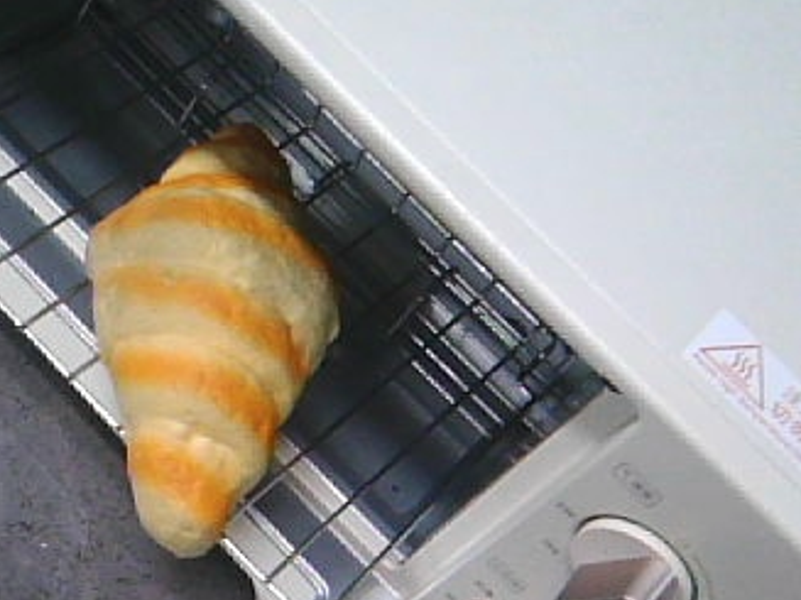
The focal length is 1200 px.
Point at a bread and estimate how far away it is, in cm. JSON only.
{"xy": [214, 300], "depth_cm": 36.3}
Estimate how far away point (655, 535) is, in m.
0.313
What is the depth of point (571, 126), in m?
0.320
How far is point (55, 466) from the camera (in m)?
0.450
